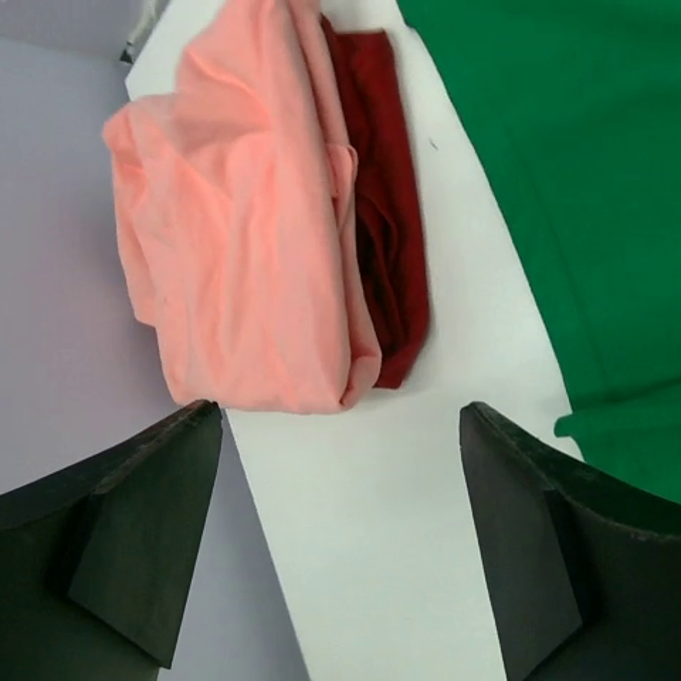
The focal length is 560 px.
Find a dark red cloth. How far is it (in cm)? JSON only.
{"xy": [389, 213], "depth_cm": 30.5}
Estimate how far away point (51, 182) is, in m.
0.469
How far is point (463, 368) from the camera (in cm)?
30.4
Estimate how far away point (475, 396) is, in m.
0.301
